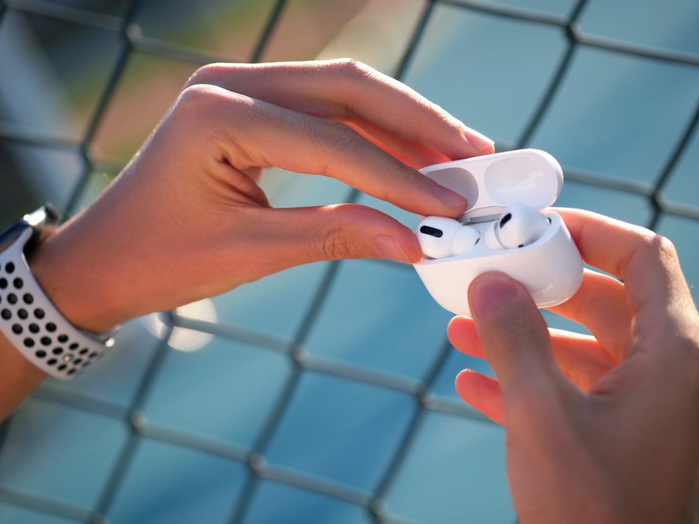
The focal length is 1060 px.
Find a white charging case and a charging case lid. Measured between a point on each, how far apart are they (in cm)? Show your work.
White charging case: at (482, 213), depth ≈ 40.4 cm
Charging case lid: at (502, 179), depth ≈ 40.1 cm
Gap in the image plane ≈ 1.5 cm
Depth gap = 40.4 − 40.1 = 0.3 cm
Total distance = √(gap in the image plane² + depth gap²) = √(1.5² + 0.3²) = 1.5 cm
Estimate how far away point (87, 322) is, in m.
0.446
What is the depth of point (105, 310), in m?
0.443
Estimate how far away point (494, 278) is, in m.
0.362
